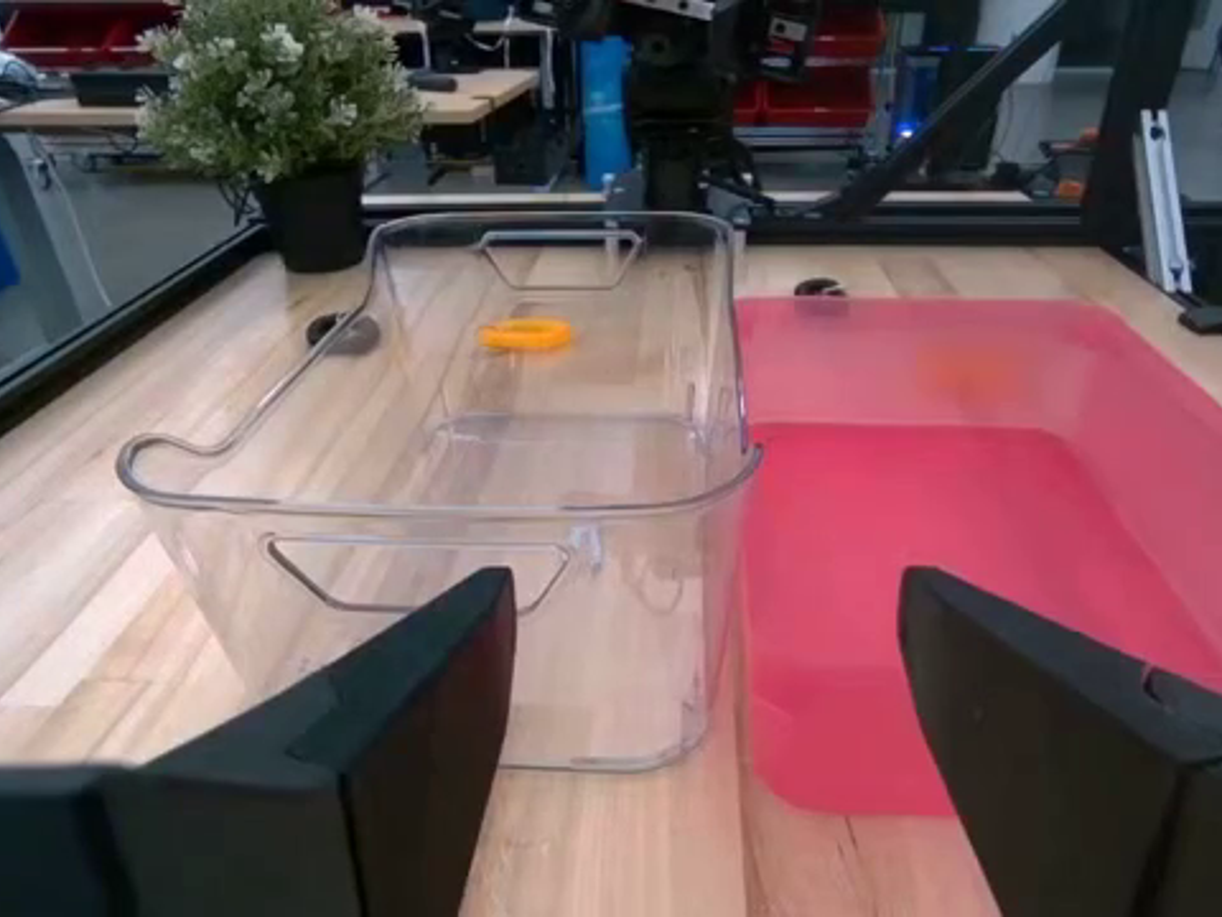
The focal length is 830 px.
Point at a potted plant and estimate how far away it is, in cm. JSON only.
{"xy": [288, 100], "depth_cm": 57.9}
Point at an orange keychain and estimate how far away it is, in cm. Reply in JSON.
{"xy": [515, 332], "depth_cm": 56.7}
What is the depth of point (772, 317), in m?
0.42
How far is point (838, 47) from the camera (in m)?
3.70
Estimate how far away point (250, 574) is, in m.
0.22
